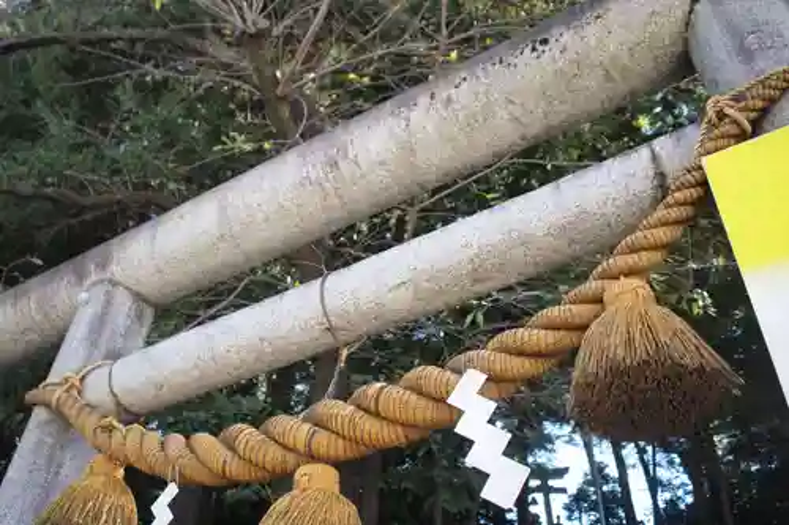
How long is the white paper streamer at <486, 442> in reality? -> around 0.34 m
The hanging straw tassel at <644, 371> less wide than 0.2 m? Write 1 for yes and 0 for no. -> 0
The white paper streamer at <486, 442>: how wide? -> My estimate is 0.12 m.
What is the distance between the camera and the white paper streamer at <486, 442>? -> 2.91 m from the camera.
